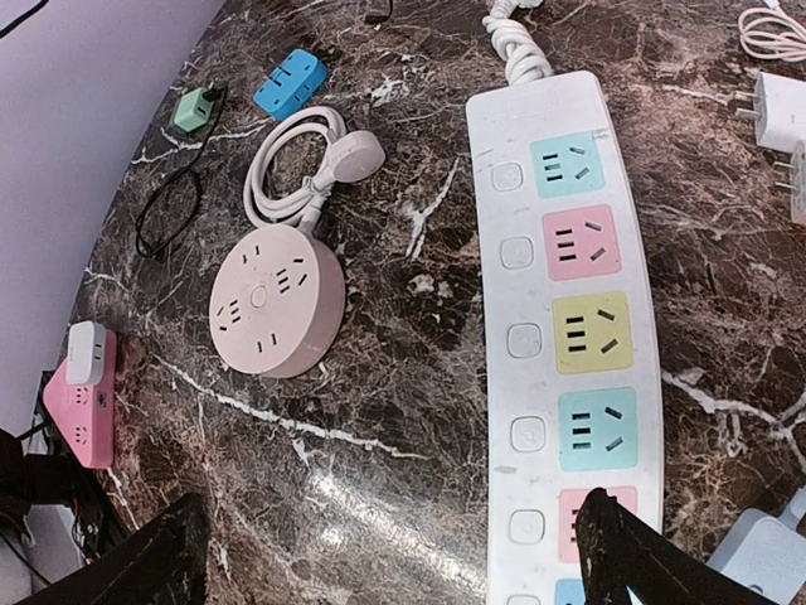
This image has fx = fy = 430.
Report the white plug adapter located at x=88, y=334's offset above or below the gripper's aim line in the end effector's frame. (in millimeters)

down by 96 mm

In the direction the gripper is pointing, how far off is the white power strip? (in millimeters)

96 mm

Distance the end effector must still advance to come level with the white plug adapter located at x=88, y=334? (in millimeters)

249 mm

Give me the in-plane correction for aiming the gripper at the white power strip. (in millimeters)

right by 77 mm; up by 3 mm

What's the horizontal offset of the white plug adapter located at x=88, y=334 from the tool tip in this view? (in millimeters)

left by 306 mm

